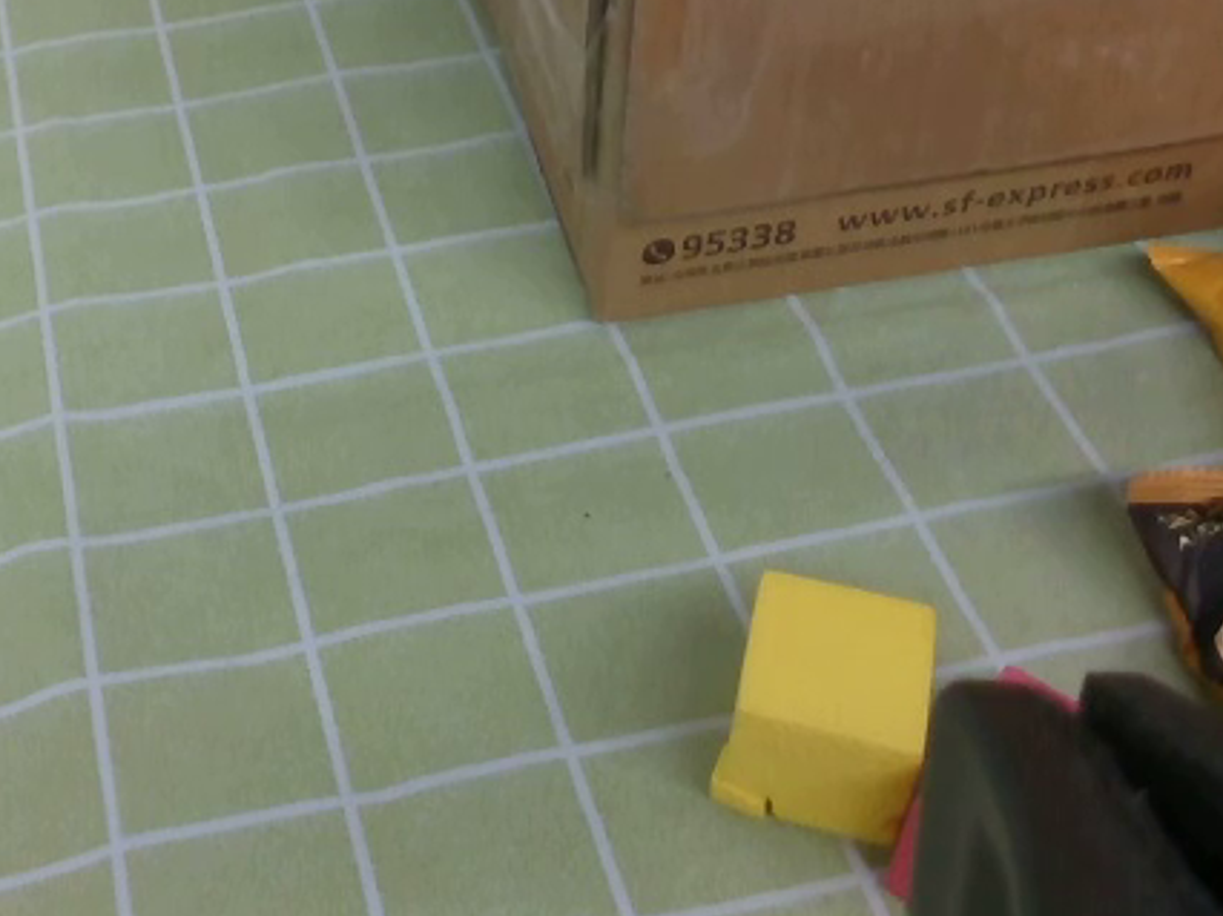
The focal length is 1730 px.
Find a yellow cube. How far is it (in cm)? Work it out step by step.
Position in the image: (828, 733)
Edge pixels: (803, 823), (861, 592)
Size in the image = sqrt((861 - 803)^2 + (823 - 592)^2) = 238 px
Real size ≈ 5.1 cm
Distance from the camera = focal length * real size / size in the image = 1730 * 5.1 / 238 = 37.1 cm
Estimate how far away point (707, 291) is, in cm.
47.5
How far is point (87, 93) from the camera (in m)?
0.561
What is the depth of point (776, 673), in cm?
35.8
